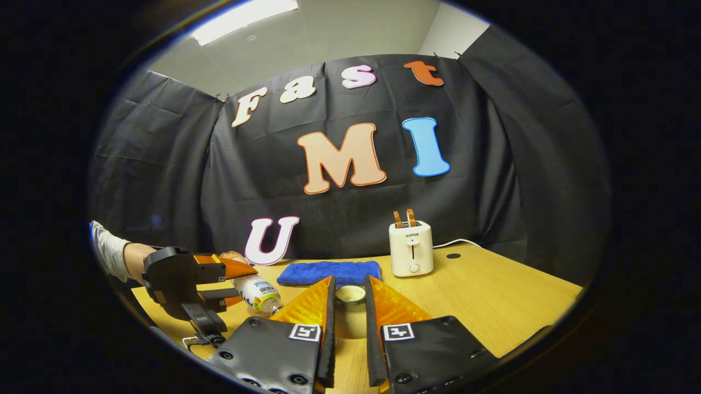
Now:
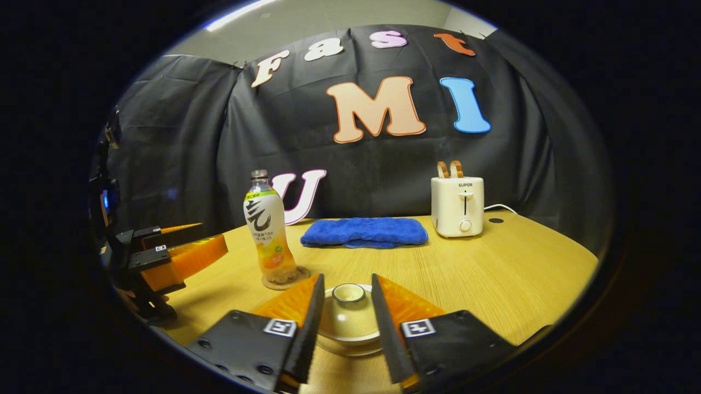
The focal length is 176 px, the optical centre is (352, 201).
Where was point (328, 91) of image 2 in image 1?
[299, 141]
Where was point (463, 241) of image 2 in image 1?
[414, 279]
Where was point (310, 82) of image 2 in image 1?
[283, 129]
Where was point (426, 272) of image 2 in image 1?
hidden
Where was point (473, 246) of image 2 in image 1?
[421, 284]
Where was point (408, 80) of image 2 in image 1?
[372, 126]
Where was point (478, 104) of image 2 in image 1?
[439, 144]
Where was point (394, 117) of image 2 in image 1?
[357, 168]
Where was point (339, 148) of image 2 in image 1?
[309, 198]
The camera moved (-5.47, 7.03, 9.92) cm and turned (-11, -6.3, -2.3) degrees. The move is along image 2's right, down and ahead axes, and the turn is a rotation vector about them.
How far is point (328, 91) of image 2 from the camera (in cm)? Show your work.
Match in image 1: (299, 141)
Lens distortion: too large to triangulate
Estimated depth ≈ 68.5 cm
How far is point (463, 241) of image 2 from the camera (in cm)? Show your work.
Match in image 1: (414, 279)
Lens distortion: too large to triangulate
Estimated depth ≈ 37.0 cm
